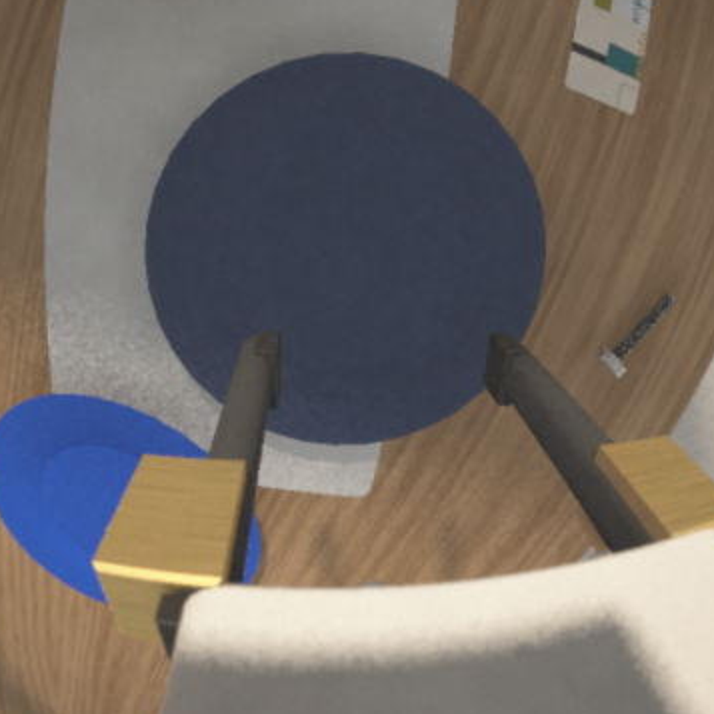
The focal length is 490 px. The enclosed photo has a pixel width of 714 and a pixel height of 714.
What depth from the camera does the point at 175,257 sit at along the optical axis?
0.843 ft

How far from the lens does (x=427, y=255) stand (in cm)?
27.6

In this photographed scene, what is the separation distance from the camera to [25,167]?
0.786 ft

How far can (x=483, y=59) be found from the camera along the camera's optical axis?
236 mm

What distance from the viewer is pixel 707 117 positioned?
254 millimetres

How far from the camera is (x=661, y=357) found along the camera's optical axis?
32.4 centimetres

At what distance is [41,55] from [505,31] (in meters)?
0.280

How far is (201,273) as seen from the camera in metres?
0.265

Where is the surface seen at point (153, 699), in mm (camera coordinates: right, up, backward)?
(-237, -444, -487)

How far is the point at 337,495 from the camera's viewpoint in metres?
0.348

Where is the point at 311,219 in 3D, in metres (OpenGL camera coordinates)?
(-0.025, 0.076, -0.264)

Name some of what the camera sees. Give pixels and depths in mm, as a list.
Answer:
- plate (347, 243): 271 mm
- card (609, 41): 232 mm
- bolt (635, 337): 299 mm
